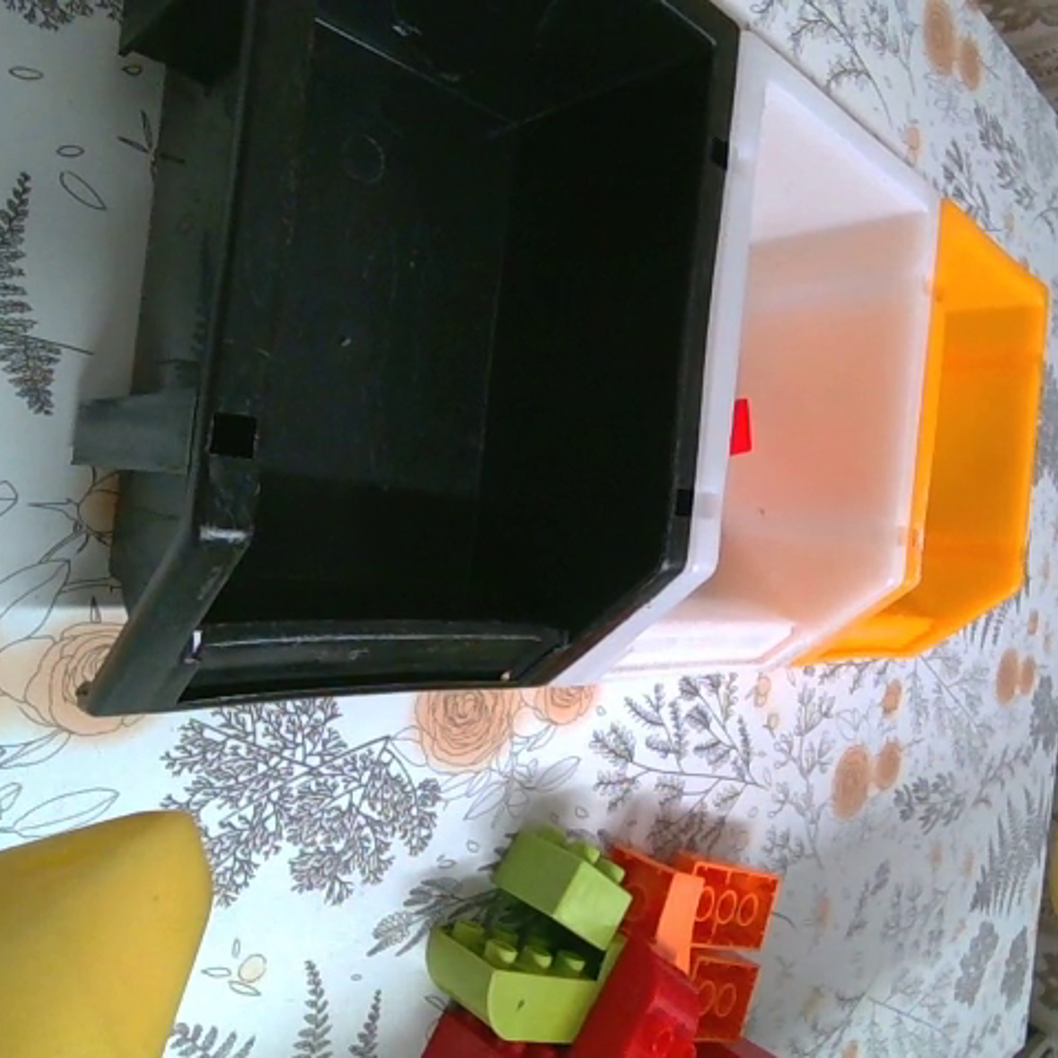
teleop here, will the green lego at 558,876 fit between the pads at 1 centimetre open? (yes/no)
No
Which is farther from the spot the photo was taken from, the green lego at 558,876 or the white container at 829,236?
The white container
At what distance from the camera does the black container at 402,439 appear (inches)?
9.5 inches
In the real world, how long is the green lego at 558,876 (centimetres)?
4.3 centimetres
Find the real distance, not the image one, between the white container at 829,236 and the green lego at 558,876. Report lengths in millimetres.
243 millimetres
